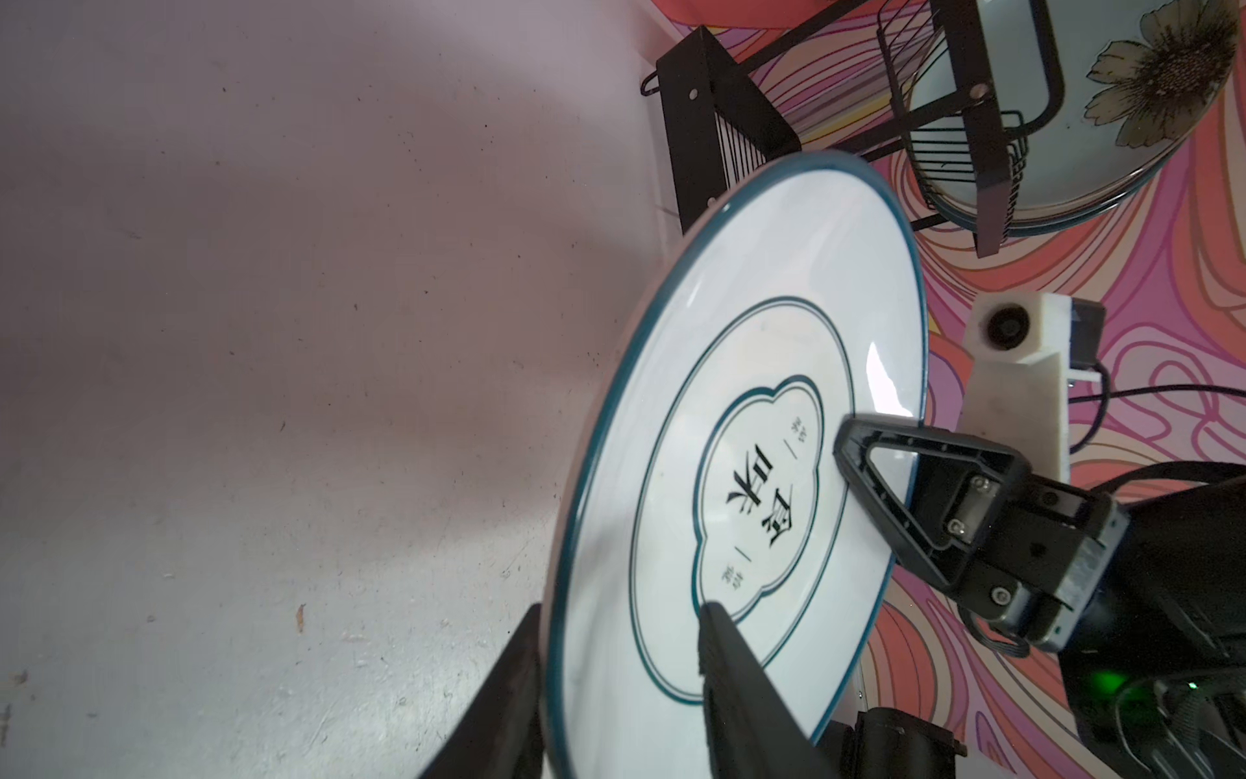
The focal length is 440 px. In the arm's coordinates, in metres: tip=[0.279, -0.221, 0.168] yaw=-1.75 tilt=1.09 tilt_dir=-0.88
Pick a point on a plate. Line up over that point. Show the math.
Plate: at (776, 333)
Spot straight below the gripper: (613, 627)
Gap right in the picture ≈ 0.050 m
Gap up in the picture ≈ 0.074 m
Picture right, in the arm's axes = (cos(yaw), sin(yaw)) = (cos(-1.75), sin(-1.75)) = (-0.178, -0.984)
Picture up, in the arm's axes = (-sin(yaw), cos(yaw)) = (0.984, -0.178)
Move = gap right * picture right + gap up * picture up = 0.050 * (-0.178, -0.984) + 0.074 * (0.984, -0.178) = (0.064, -0.062) m
New position = tip + move = (0.279, -0.221) + (0.064, -0.062) = (0.343, -0.283) m
Distance to move = sqrt(0.064^2 + (-0.062)^2) = 0.089 m
Lined up before the move (within 0.02 m)? 0.089 >= 0.02, so no
